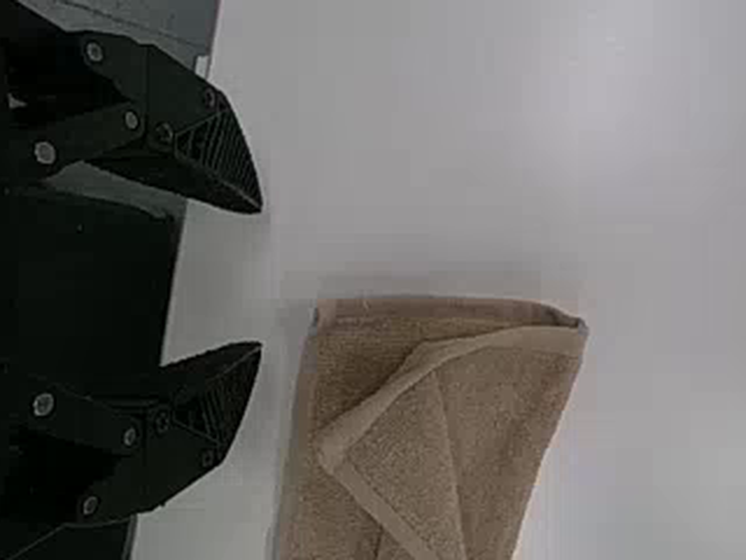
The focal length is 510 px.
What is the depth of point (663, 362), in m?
0.356
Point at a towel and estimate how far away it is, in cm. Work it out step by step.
Location: (437, 379)
Opposite edges: (294, 429), (553, 429)
Span in the image = 553 - 294 = 259 px
Actual span: about 13.9 cm
Distance = focal length * actual span / span in the image = 510 * 13.9 / 259 = 27.4 cm
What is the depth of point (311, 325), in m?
0.233
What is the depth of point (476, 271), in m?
0.267
